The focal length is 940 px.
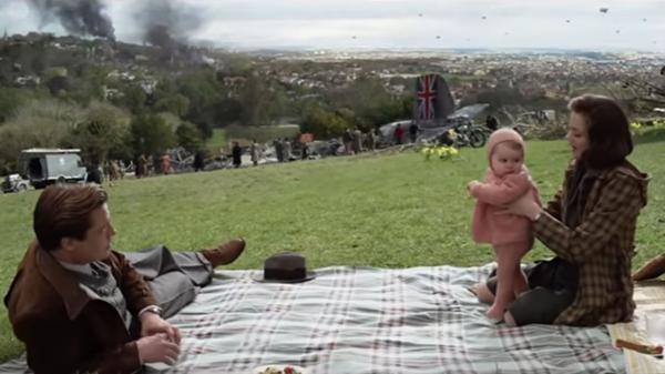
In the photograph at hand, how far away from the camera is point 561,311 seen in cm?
225

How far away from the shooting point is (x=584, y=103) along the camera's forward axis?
2189 mm

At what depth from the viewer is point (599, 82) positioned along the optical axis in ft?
15.7

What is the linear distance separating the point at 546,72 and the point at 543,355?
325 centimetres

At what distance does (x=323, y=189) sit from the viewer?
5.82 meters

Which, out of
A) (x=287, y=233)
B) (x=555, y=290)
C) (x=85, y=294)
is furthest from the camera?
(x=287, y=233)

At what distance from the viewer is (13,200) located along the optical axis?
4918 millimetres

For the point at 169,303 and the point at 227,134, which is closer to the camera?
the point at 169,303

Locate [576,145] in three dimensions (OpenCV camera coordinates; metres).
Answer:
(0.58, -0.10, 2.22)

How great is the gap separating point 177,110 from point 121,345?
3.24m

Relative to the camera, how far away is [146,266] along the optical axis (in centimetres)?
263

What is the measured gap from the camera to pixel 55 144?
16.4ft

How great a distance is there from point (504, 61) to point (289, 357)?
3441 millimetres

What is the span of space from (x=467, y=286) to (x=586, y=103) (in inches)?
28.7

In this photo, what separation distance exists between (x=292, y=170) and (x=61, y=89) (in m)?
1.82

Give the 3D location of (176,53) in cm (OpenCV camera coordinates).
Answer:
(-83, -71, 500)

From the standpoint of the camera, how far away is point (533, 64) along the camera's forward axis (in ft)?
16.9

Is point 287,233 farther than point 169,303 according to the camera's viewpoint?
Yes

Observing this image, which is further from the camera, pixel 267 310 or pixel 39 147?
pixel 39 147

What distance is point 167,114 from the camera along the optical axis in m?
5.10

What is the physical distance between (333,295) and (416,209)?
210 cm

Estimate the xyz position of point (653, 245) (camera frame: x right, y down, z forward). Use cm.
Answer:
(120, 22, 351)

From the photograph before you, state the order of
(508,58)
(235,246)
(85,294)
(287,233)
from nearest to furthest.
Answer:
(85,294)
(235,246)
(287,233)
(508,58)
